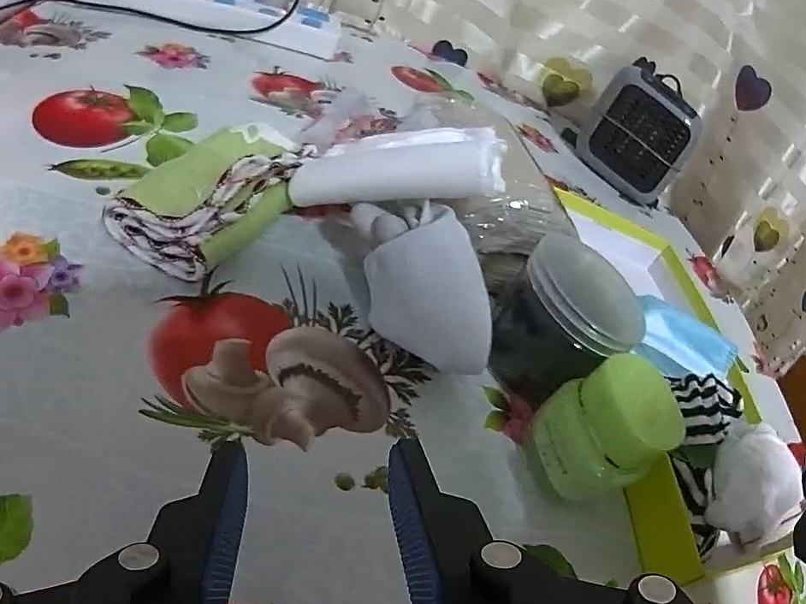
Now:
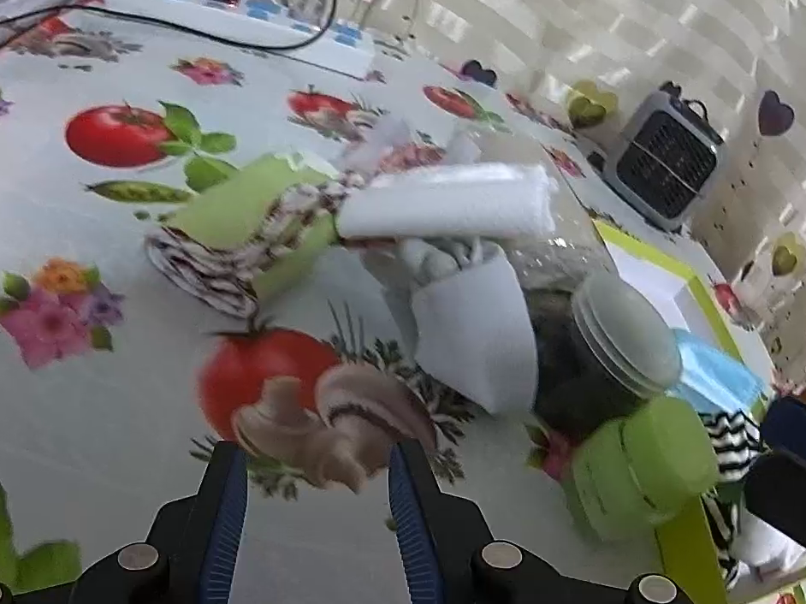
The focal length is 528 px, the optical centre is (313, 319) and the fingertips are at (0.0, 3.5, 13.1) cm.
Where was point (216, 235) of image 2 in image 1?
[166, 203]
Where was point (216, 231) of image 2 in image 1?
[166, 199]
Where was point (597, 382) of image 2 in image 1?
[556, 344]
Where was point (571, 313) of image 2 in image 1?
[527, 275]
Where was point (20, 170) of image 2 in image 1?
out of view
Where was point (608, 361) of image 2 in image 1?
[566, 321]
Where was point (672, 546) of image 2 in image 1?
[641, 507]
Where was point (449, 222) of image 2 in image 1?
[398, 185]
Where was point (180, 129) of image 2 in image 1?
[144, 110]
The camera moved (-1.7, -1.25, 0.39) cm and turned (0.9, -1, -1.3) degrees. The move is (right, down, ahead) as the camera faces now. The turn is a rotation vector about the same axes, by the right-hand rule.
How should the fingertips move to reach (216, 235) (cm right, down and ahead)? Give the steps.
Match in image 1: (166, 203)
Lens distortion: too large to triangulate
Estimated depth ~ 21.0 cm
Right of the camera = (x - centre x) * depth / focal length = (216 - 313) * 21.0 / 528 = -3.9 cm
Down from the camera = (y - centre y) * depth / focal length = (235 - 319) * 21.0 / 528 = -3.3 cm
From the fingertips = (right, down, depth) - fingertips = (-3.9, -3.3, 21.0) - (0.0, 3.5, 13.1) = (-3.9, -6.8, 7.9) cm
Would closing now pinch that exact spot? no
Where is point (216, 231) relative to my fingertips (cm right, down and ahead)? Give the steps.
Match in image 1: (166, 199)
Lens distortion: too large to triangulate
Estimated depth ~ 21.2 cm
Right of the camera = (x - centre x) * depth / focal length = (216 - 313) * 21.2 / 528 = -3.9 cm
Down from the camera = (y - centre y) * depth / focal length = (231 - 319) * 21.2 / 528 = -3.5 cm
From the fingertips = (right, down, depth) - fingertips = (-3.9, -3.5, 21.2) - (0.0, 3.5, 13.1) = (-3.9, -7.0, 8.1) cm
Would closing now pinch that exact spot? no
